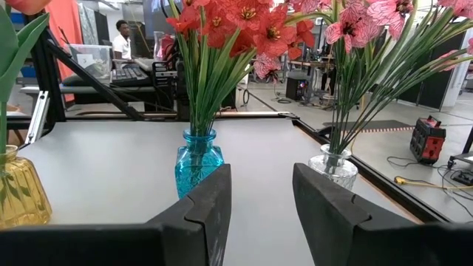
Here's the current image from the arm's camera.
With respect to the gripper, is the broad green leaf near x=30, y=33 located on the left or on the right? For the broad green leaf near x=30, y=33, it's left.
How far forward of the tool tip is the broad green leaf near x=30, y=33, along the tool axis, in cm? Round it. Roughly 15 centimetres ahead of the tips.
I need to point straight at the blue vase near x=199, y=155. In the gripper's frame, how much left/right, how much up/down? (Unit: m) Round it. The gripper should go 0.06 metres left and 0.09 metres down.
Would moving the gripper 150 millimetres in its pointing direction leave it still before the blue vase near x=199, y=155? yes
